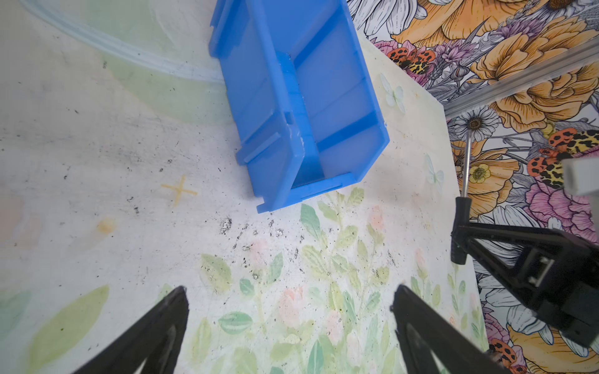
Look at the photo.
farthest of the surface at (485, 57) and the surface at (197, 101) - the surface at (485, 57)
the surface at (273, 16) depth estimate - 27.3 cm
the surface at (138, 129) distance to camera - 20.8 cm
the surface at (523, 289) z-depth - 19.9 cm
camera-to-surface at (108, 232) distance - 18.0 cm
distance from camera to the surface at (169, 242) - 20.3 cm
